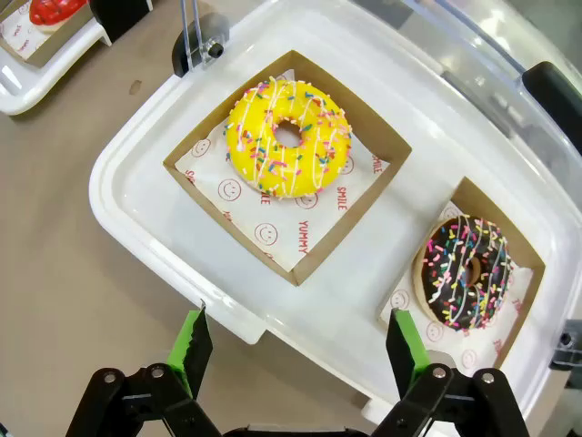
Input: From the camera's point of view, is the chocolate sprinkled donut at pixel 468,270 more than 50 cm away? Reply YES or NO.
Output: NO
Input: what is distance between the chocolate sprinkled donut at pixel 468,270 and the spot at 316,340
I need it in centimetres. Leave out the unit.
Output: 13.7
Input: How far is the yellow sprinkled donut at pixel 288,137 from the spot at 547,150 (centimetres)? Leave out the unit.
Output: 30.1
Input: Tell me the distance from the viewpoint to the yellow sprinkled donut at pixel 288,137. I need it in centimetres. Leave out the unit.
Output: 24.5
